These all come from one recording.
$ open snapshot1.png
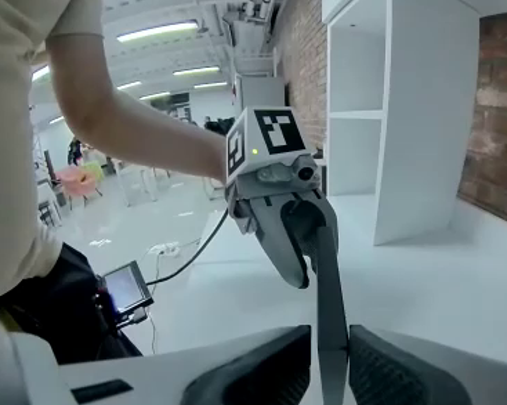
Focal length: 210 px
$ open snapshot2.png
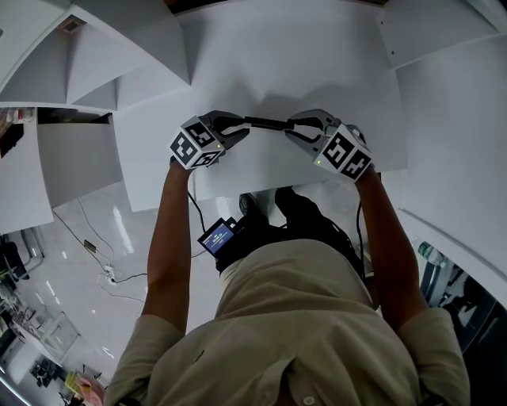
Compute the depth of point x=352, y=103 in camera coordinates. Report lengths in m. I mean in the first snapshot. 0.5 metres
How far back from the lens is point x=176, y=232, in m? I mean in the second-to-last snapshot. 2.5 metres
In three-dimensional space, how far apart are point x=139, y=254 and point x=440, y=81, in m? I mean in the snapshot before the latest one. 2.6 metres
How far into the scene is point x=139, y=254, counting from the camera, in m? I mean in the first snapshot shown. 2.2 metres
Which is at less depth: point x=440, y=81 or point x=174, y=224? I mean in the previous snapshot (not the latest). Point x=440, y=81
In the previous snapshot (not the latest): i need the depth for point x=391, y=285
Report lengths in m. 0.3 metres
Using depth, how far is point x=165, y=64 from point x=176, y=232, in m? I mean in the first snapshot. 4.0 metres
